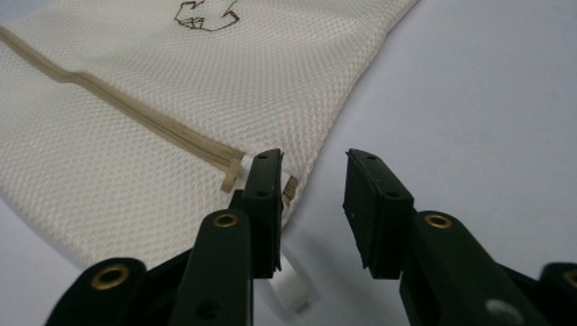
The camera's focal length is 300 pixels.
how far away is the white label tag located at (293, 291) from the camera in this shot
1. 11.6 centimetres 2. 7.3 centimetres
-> 1
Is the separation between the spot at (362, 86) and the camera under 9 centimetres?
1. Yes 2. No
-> 2
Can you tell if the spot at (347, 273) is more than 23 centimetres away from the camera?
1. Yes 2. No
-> 2
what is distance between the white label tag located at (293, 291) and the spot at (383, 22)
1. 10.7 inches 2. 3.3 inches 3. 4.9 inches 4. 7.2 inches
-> 4
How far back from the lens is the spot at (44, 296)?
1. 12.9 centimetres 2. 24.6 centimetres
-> 1
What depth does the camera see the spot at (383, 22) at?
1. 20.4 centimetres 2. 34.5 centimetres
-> 1
